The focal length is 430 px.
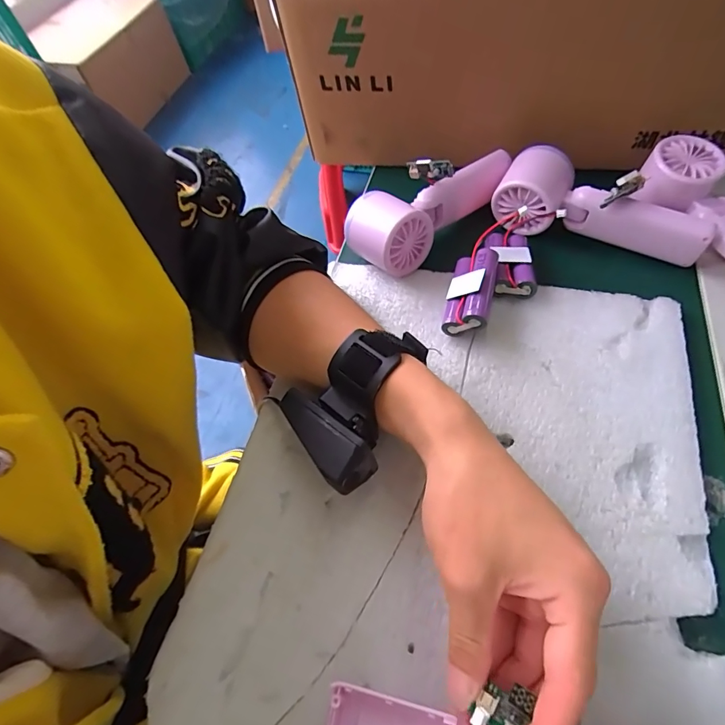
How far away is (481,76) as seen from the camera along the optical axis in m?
0.492

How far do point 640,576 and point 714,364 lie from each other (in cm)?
16.0

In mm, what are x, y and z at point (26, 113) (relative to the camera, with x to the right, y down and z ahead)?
(-156, -116, 205)

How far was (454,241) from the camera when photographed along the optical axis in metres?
0.419

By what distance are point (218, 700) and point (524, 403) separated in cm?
23.9

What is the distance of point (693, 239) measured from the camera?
0.311 m

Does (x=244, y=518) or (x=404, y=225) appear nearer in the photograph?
(x=244, y=518)

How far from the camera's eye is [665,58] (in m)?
0.387

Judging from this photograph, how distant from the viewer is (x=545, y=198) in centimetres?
33.7

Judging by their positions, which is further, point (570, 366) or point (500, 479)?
point (570, 366)

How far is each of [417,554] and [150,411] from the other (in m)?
0.178

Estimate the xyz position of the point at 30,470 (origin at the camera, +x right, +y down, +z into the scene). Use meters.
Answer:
(-0.125, 0.041, 0.170)

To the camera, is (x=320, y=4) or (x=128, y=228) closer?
(x=128, y=228)

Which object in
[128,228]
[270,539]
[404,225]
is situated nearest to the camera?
[128,228]

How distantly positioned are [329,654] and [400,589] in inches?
1.89

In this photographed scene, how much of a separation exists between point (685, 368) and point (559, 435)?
0.101 metres

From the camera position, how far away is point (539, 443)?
0.269 metres

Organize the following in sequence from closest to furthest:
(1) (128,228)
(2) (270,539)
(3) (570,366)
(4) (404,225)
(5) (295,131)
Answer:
(1) (128,228) < (2) (270,539) < (3) (570,366) < (4) (404,225) < (5) (295,131)

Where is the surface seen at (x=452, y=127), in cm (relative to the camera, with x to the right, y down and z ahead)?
(13.4, -34.9, 62.1)

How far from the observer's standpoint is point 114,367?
0.784ft

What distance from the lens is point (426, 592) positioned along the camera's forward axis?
238 millimetres

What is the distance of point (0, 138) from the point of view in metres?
0.195
